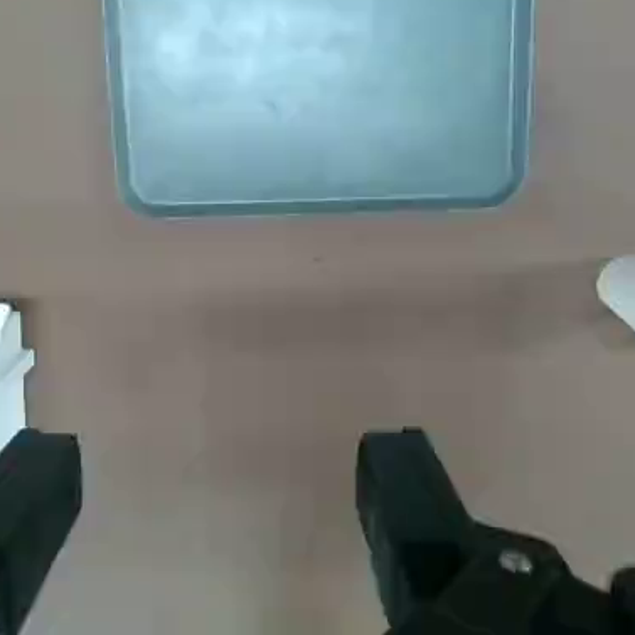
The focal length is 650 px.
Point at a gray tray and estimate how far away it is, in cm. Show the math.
Location: (314, 54)
Opposite edges: (108, 62), (530, 53)
Size in pixels = sqrt((530 - 108)**2 + (62 - 53)**2) = 422 px
Physical size ~ 35.4 cm
Depth = focal length * physical size / size in pixels = 650 * 35.4 / 422 = 54.5 cm
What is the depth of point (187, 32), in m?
0.545
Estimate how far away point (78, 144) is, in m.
0.567
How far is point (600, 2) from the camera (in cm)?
53.2
